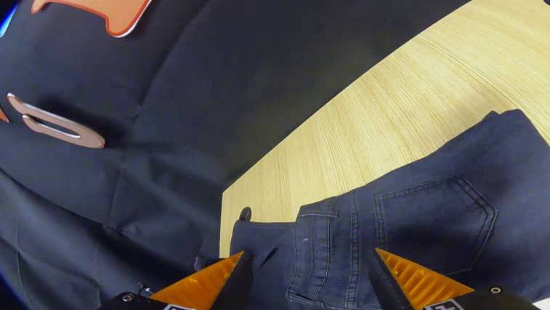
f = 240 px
* **the surface at x=144, y=164 or the surface at x=434, y=43 in front:** The surface at x=434, y=43.
* **d(the surface at x=445, y=124, the surface at x=184, y=215):** 72cm.
* **the surface at x=184, y=215-the surface at x=124, y=184 closer to camera:** The surface at x=124, y=184.
* **the surface at x=399, y=96 depth from viewpoint:** 31cm.
* **camera range to the surface at x=438, y=96:** 25cm.
* **camera depth of the surface at x=445, y=124:** 23cm.
